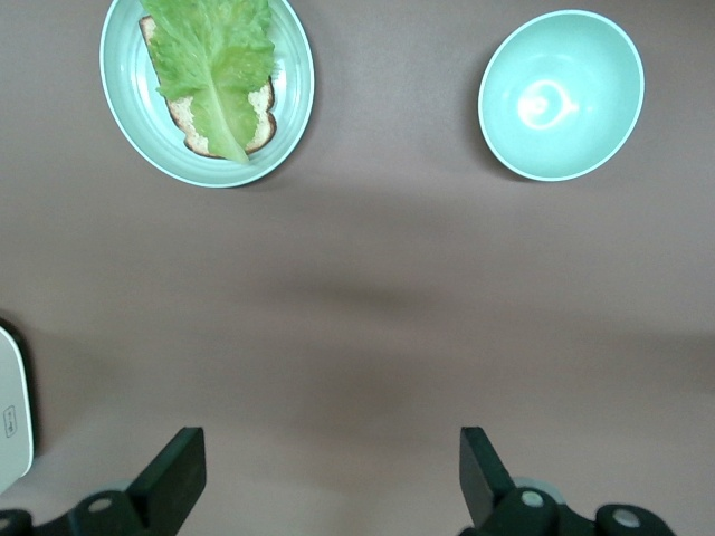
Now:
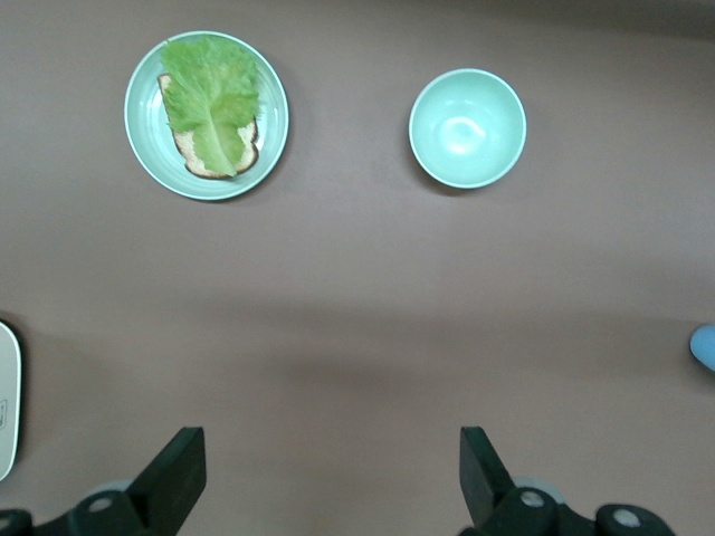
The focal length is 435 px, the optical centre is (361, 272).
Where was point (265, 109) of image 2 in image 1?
[283, 65]
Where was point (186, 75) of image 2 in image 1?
[175, 21]
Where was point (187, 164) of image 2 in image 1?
[186, 140]
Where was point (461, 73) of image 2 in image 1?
[560, 15]
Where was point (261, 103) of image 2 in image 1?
[278, 56]
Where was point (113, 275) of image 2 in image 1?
[111, 271]
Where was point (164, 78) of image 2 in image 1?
[148, 23]
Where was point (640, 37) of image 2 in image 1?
out of view
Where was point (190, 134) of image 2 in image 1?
[188, 101]
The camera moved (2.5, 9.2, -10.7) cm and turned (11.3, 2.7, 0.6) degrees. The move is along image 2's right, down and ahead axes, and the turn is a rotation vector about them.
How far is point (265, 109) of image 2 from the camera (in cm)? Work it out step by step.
Same point in image 1: (283, 65)
Lens distortion: small
With the camera's turn undone = (283, 65) rotated by (-11.3, -2.7, -0.6) degrees = (266, 162)
Parallax in y = 162 - 109 = 53 px
Pixels from centre = 162 - 272 = -110 px
Depth = (focal length × move down - pixels from centre × move ahead) / parallax = (435 × 9.2 - (-110) × (-10.7)) / 53 = (4002 - 1177) / 53 = 2825 / 53 = 53.3 cm
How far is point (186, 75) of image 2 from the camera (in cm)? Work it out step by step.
Same point in image 1: (175, 21)
Lens distortion: small
With the camera's turn undone = (175, 21) rotated by (-11.3, -2.7, -0.6) degrees = (166, 123)
Parallax in y = 123 - 75 = 48 px
Pixels from centre = 123 - 272 = -149 px
Depth = (focal length × move down - pixels from centre × move ahead) / parallax = (435 × 9.2 - (-149) × (-10.7)) / 48 = (4002 - 1594.3) / 48 = 2407.7 / 48 = 50.2 cm
